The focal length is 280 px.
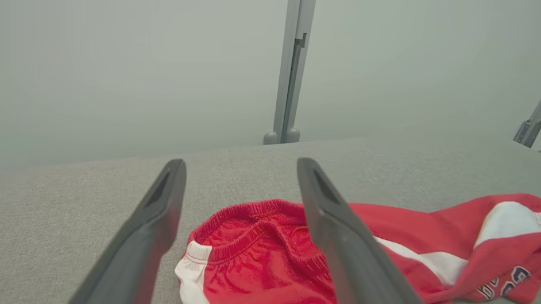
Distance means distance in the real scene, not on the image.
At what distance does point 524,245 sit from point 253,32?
1.935ft

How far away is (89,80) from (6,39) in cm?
16.4

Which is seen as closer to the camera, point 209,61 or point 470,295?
point 470,295

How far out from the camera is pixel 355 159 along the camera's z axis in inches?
18.37

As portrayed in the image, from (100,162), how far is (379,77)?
73.9 centimetres

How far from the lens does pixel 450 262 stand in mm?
253

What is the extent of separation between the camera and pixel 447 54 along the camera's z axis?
845 millimetres

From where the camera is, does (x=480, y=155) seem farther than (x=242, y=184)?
Yes

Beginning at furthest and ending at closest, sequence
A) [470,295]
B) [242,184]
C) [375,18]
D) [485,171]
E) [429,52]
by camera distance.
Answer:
[429,52] > [375,18] > [485,171] > [242,184] > [470,295]

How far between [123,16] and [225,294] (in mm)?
569

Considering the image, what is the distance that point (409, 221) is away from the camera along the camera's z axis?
0.327 metres

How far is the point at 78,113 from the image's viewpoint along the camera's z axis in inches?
24.01

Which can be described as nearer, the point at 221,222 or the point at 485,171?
the point at 221,222

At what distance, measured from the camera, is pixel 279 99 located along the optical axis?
0.761 m

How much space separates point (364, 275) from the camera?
0.209 feet

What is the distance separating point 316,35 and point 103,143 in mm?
596

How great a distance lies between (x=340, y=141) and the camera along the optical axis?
53.4 cm

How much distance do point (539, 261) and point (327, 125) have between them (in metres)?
0.626

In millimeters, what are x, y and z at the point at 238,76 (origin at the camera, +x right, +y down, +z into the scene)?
(-80, -187, 688)

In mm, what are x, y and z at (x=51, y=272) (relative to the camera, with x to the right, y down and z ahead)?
(-199, 111, 239)

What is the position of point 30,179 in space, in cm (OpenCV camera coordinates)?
(-33.3, 3.9, 36.2)

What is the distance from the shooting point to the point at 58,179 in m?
0.363

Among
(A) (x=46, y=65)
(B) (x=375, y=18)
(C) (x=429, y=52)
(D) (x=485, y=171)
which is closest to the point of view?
(D) (x=485, y=171)
